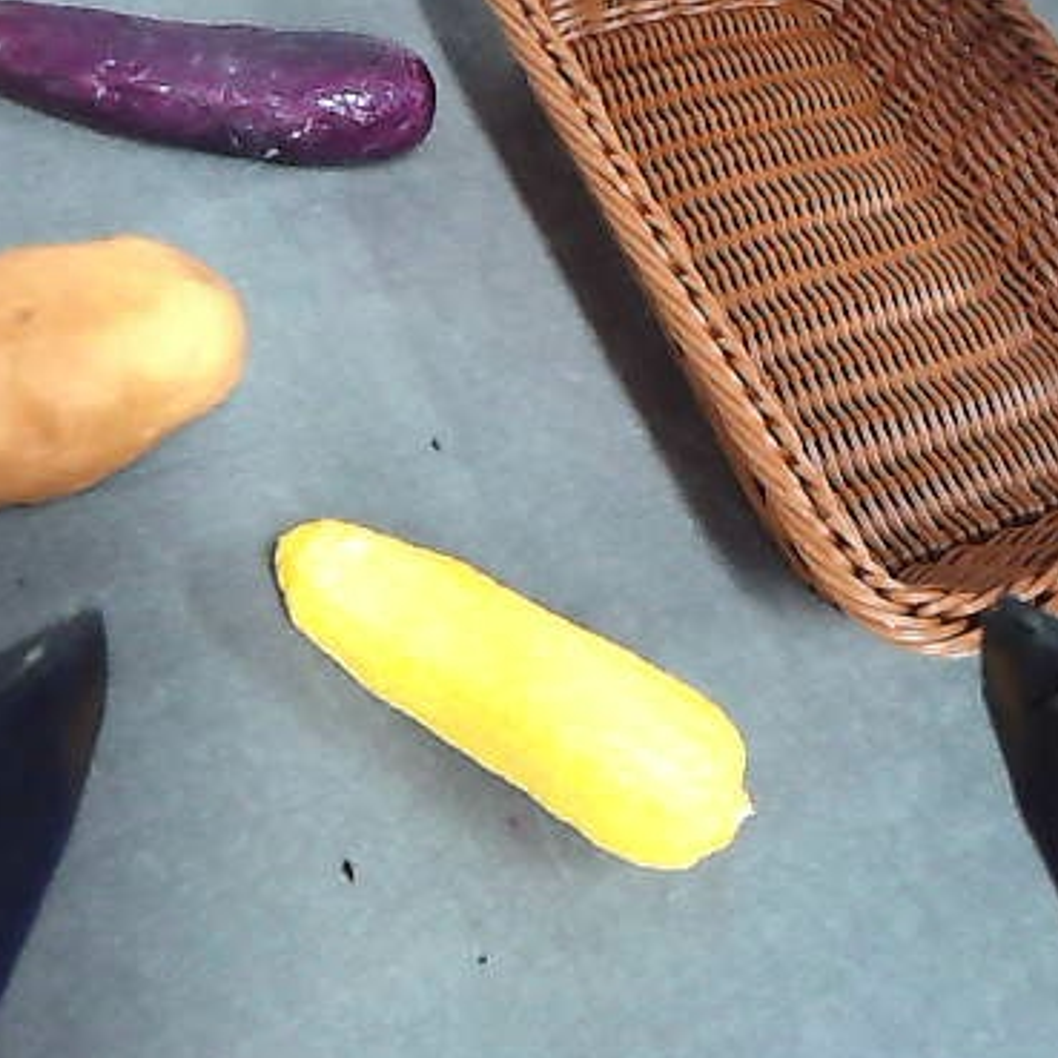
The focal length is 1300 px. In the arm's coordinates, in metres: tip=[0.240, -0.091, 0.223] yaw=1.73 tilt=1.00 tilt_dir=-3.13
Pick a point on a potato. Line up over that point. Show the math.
Potato: pixel (53, 359)
Spot straight below the gripper: (350, 1028)
Offset right in the image ≈ -0.087 m
Offset up in the image ≈ 0.132 m
Image right, in the arm's axes = (cos(yaw), sin(yaw)) = (cos(1.73), sin(1.73)) = (-0.159, 0.987)
Image up, in the arm's axes = (-sin(yaw), cos(yaw)) = (-0.987, -0.159)
Move = offset right · image right + offset up · image up = -0.087 · (-0.159, 0.987) + 0.132 · (-0.987, -0.159) = (-0.116, -0.107) m
New position = tip + move = (0.240, -0.091) + (-0.116, -0.107) = (0.124, -0.198) m
Length of the move = √((-0.116)² + (-0.107)²) = 0.158 m
Lined up before moving (within 0.02 m)? 0.158 ≥ 0.02, so no
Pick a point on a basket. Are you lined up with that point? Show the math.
Basket: pixel (976, 354)
Spot straight below the gripper: (350, 1028)
Offset right in the image ≈ 0.195 m
Offset up in the image ≈ 0.213 m
Image right, in the arm's axes = (cos(yaw), sin(yaw)) = (cos(1.73), sin(1.73)) = (-0.159, 0.987)
Image up, in the arm's axes = (-sin(yaw), cos(yaw)) = (-0.987, -0.159)
Move = offset right · image right + offset up · image up = 0.195 · (-0.159, 0.987) + 0.213 · (-0.987, -0.159) = (-0.241, 0.159) m
New position = tip + move = (0.240, -0.091) + (-0.241, 0.159) = (-0.001, 0.068) m
Length of the move = √((-0.241)² + 0.159²) = 0.289 m
Lined up (within 0.02 m)? 0.289 ≥ 0.02, so no
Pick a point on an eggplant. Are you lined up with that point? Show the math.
Eggplant: pixel (213, 87)
Spot straight below the gripper: (350, 1028)
Offset right in the image ≈ -0.067 m
Offset up in the image ≈ 0.256 m
Image right, in the arm's axes = (cos(yaw), sin(yaw)) = (cos(1.73), sin(1.73)) = (-0.159, 0.987)
Image up, in the arm's axes = (-sin(yaw), cos(yaw)) = (-0.987, -0.159)
Move = offset right · image right + offset up · image up = -0.067 · (-0.159, 0.987) + 0.256 · (-0.987, -0.159) = (-0.242, -0.107) m
New position = tip + move = (0.240, -0.091) + (-0.242, -0.107) = (-0.002, -0.198) m
Length of the move = √((-0.242)² + (-0.107)²) = 0.265 m
Lined up (within 0.02 m)? 0.265 ≥ 0.02, so no
